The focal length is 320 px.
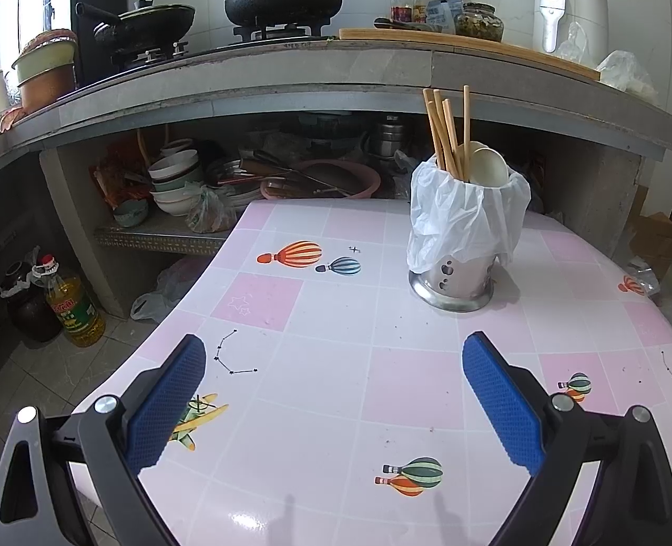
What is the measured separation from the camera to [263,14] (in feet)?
1.567

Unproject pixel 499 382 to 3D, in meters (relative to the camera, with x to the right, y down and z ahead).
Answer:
(0.049, 0.034, 0.085)

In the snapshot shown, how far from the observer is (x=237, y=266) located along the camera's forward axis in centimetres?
46.1

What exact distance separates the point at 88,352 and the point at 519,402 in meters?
1.223

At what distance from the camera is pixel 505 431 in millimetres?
77

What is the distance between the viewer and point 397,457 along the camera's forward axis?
237 mm

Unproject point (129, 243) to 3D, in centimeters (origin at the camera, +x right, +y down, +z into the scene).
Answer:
(-59.7, -7.5, 79.3)

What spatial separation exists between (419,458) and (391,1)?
103.2 cm

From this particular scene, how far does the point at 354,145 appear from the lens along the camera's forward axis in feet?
3.006

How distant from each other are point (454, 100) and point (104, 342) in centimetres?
121.7

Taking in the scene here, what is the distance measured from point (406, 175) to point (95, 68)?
0.899 meters

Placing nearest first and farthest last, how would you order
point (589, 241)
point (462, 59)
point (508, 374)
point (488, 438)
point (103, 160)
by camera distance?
point (508, 374) → point (488, 438) → point (462, 59) → point (589, 241) → point (103, 160)

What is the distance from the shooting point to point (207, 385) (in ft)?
0.969

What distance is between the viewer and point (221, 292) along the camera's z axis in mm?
417

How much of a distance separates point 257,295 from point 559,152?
2.428 ft

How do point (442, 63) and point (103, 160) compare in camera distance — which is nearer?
point (442, 63)

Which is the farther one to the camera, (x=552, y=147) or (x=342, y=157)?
(x=342, y=157)

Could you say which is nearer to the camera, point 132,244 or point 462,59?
point 462,59

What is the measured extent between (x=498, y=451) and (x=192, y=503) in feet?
0.873

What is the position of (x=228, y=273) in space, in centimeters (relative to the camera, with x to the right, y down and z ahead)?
(-15.5, 0.2, 45.0)

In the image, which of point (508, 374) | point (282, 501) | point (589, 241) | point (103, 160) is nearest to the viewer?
point (508, 374)

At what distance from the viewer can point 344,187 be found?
0.714m

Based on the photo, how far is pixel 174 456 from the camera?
227mm
